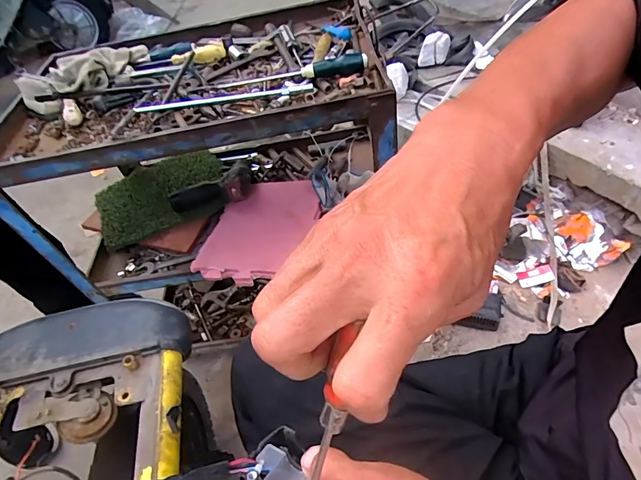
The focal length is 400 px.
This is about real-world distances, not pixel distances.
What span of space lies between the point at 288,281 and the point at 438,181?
8.4 centimetres

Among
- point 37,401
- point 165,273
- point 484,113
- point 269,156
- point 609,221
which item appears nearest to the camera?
point 484,113

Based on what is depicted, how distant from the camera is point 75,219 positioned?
4.711 ft

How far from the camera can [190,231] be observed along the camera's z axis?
0.869m

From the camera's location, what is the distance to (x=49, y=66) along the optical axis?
0.747m

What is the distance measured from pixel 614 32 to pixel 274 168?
0.767m

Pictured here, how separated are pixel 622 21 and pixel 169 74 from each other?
65.7cm

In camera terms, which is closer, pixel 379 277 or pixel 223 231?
pixel 379 277

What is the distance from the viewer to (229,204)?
0.864m

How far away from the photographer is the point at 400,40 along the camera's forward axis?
150.6cm

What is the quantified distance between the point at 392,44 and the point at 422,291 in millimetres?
1559

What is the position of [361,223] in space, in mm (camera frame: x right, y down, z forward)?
(19, -8, 184)

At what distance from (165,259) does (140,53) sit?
0.401m

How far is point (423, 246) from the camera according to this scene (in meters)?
0.168

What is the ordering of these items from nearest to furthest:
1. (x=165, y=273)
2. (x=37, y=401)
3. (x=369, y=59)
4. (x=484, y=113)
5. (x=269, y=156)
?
(x=484, y=113) → (x=37, y=401) → (x=369, y=59) → (x=165, y=273) → (x=269, y=156)

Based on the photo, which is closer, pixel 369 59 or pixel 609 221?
pixel 369 59

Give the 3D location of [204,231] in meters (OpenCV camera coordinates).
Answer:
(-0.252, -0.019, 0.877)

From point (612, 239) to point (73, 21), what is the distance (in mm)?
2167

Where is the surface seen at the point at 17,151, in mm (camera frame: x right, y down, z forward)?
(-478, -140, 638)

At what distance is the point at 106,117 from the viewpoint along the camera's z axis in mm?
664

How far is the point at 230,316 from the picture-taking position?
1060 millimetres

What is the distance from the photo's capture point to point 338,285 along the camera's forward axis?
0.560ft
